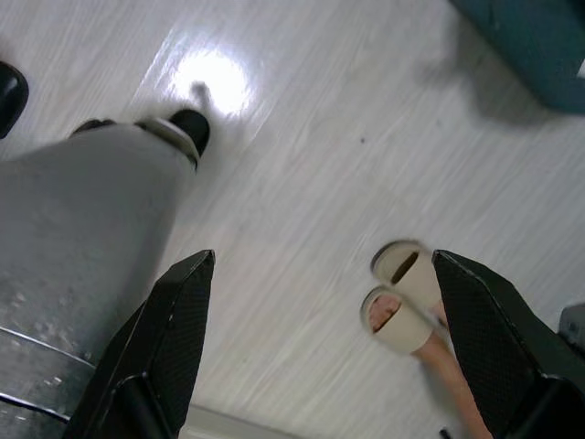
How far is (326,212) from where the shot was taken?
66.1 cm

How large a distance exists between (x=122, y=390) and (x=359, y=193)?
2.032 ft

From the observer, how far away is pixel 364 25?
0.58 meters

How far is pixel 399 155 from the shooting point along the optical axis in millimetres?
654

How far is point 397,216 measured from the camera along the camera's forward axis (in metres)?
0.69

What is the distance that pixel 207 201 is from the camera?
613mm

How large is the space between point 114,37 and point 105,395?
1.895 feet

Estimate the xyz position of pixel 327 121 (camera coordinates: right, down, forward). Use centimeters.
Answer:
(5.7, -15.8, 61.2)

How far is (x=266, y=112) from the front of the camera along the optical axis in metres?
0.59

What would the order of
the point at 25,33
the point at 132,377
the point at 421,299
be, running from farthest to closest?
the point at 421,299
the point at 25,33
the point at 132,377

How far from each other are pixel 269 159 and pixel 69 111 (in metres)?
0.30

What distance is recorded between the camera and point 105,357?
7.0 centimetres

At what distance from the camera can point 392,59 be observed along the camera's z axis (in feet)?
2.02

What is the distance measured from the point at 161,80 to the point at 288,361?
1.816 ft

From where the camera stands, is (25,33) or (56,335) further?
(25,33)

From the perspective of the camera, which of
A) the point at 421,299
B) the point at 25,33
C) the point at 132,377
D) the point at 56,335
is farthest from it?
the point at 421,299

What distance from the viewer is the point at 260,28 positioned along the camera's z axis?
555mm

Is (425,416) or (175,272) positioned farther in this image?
(425,416)

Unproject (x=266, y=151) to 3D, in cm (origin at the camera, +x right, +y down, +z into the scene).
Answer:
(-4.3, -10.8, 60.9)

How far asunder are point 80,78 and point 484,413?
0.61m

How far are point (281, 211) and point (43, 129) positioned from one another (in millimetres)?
375

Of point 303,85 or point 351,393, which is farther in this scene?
point 351,393

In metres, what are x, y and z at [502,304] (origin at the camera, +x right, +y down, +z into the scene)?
(0.045, 0.018, 0.080)
